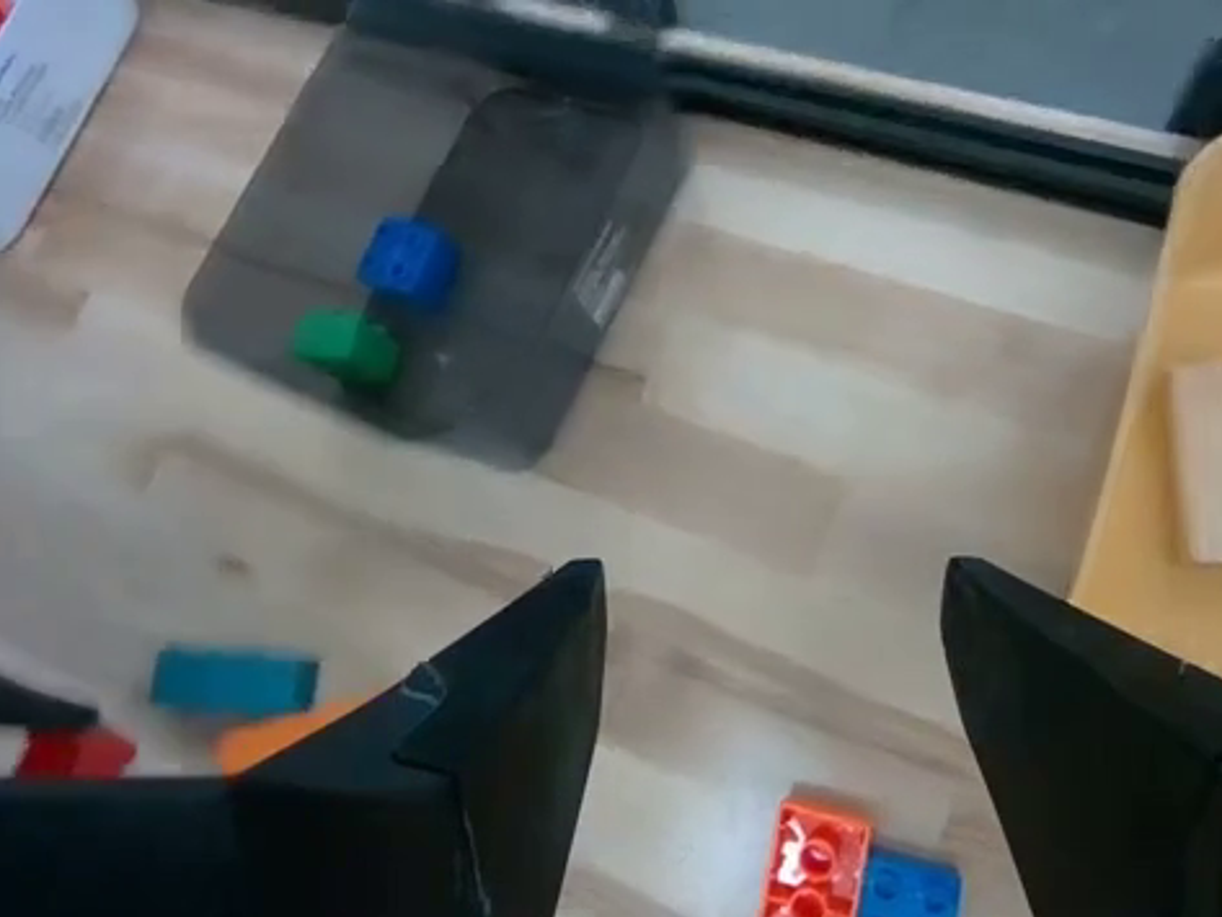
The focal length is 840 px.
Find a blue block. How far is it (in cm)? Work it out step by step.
Pixel: (910, 887)
Edges: (864, 888), (959, 888)
Apparent size = 959 − 864 = 95 px
Real size ≈ 3.2 cm
Depth = focal length × real size / apparent size = 840 × 3.2 / 95 = 28.3 cm
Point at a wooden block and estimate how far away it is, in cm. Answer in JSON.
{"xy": [1215, 455], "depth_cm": 29.7}
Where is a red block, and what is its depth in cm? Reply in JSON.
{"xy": [89, 752], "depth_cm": 29.7}
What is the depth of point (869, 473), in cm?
33.8
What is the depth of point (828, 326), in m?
0.357
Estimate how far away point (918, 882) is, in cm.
28.1
